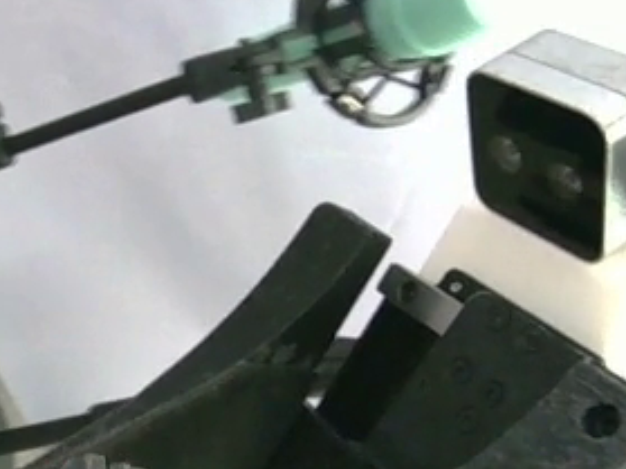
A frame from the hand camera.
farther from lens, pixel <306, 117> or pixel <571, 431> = Pixel <306, 117>
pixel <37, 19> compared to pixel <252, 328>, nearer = Pixel <252, 328>
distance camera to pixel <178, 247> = 72.5 cm
